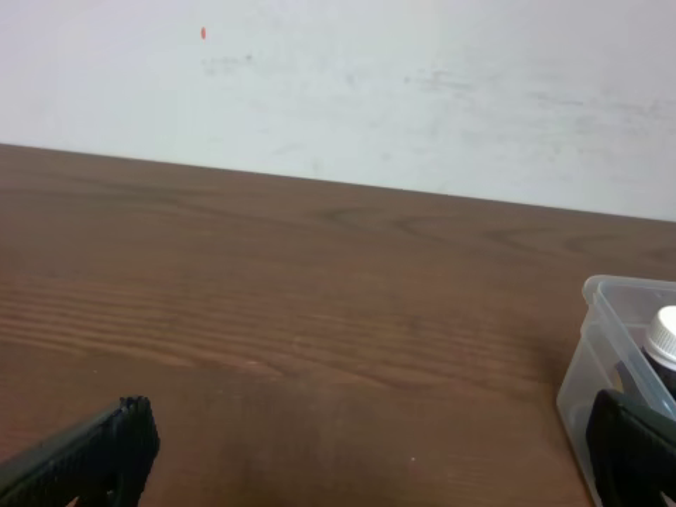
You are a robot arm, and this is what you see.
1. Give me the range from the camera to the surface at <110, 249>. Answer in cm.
43.9 centimeters
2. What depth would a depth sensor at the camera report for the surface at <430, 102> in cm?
54.6 centimeters
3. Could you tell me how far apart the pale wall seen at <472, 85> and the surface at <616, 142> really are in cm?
19.8 centimeters
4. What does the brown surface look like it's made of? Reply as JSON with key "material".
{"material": "wood"}
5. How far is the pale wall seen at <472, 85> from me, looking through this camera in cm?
53.1 centimeters
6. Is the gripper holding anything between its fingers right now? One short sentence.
No, there's nothing held between the gripper fingers.
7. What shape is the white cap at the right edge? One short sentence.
The white cap is round, like a short cylinder.
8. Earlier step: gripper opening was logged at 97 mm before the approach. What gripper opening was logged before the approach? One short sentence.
The logged gripper opening was 97 mm.
